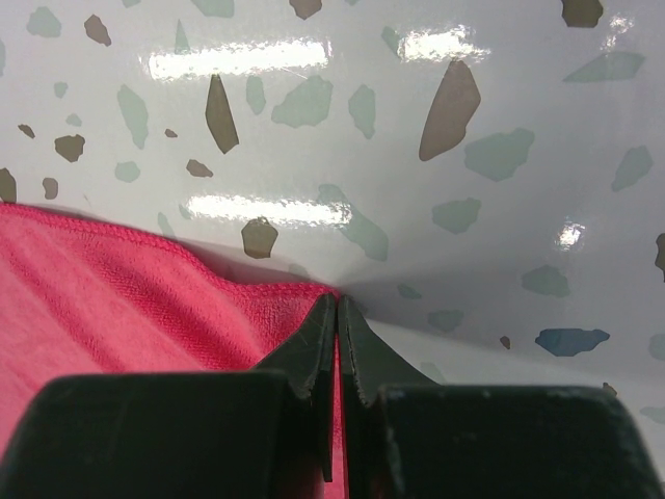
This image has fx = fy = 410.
dist pixel column 483, row 381 to pixel column 415, row 27, in cm? Leave out the unit.
12
Distance of pixel column 415, row 27 from the lens, in cm? Leave out the unit.
10
Compare the depth of pixel column 92, row 234 and pixel column 204, row 203. Which is farther?
pixel column 92, row 234
Could you estimate how far pixel column 26, row 83 is from the camera, in cm? Leave out the unit.
16
